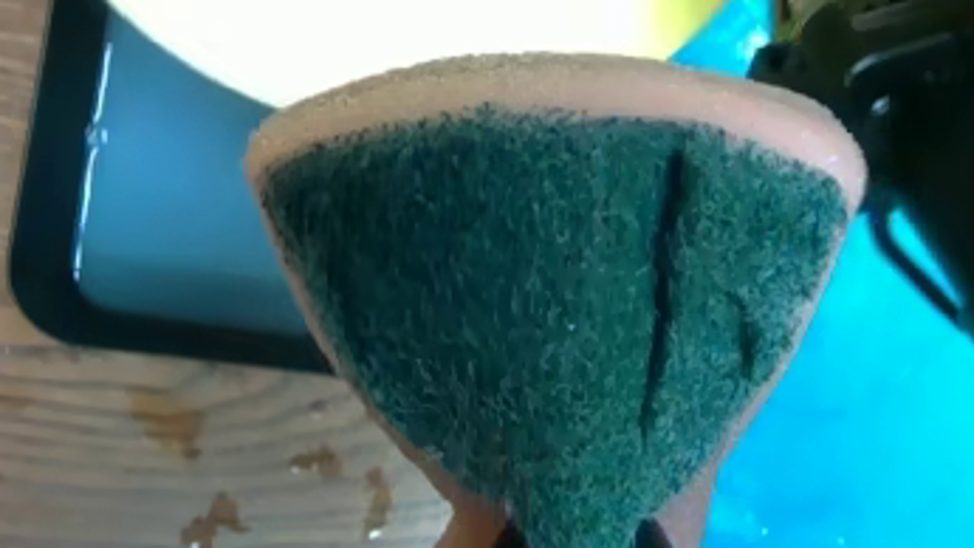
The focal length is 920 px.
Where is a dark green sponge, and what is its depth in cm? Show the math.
Location: (560, 264)
Edges: (395, 428), (723, 134)
Apparent size = √((723 - 395)² + (428 - 134)²) = 440 px
True size ≈ 3.9 cm
Distance = focal length × true size / apparent size = 920 × 3.9 / 440 = 8.2 cm
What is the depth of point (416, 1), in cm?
26.2
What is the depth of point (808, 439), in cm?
37.8
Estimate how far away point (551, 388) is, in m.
0.08
